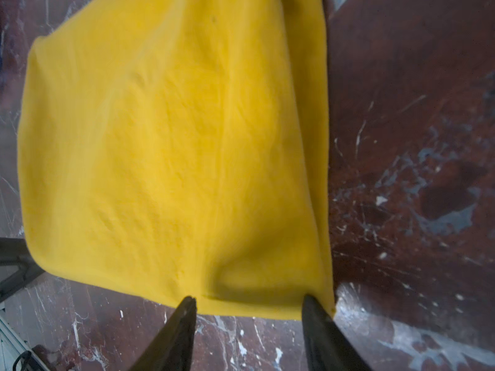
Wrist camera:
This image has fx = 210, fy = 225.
Report the distance the cloth at pixel (174, 122) lies ahead of the fingertips along the gripper's heading.
Roughly 54 mm ahead of the tips.
in gripper frame, up/down to the cloth at pixel (174, 122)?
Target offset 66 mm up.
For the next grasp on the cloth at pixel (174, 122), shift left or shift right?
Left, as far as I can tell.
